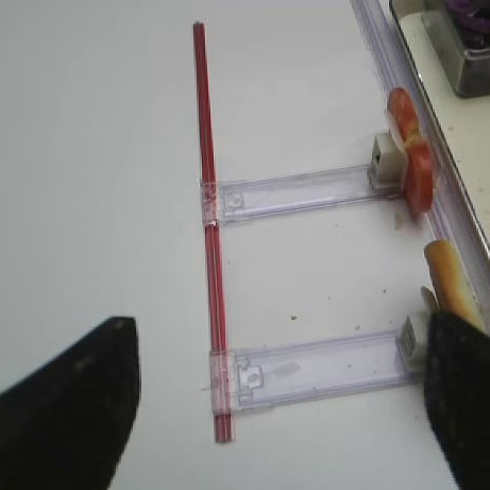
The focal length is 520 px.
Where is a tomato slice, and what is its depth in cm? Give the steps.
Location: (418, 190)
Endpoints: (418, 142), (418, 215)
Size in the image = 215 - 142 = 73 px
Physical size: about 4.9 cm
Distance from the camera = focal length * physical size / size in the image = 520 * 4.9 / 73 = 34.9 cm
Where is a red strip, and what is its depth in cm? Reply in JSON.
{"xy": [212, 236], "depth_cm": 39.1}
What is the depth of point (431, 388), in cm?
11.5
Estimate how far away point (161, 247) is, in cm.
38.9
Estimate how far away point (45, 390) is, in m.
0.084
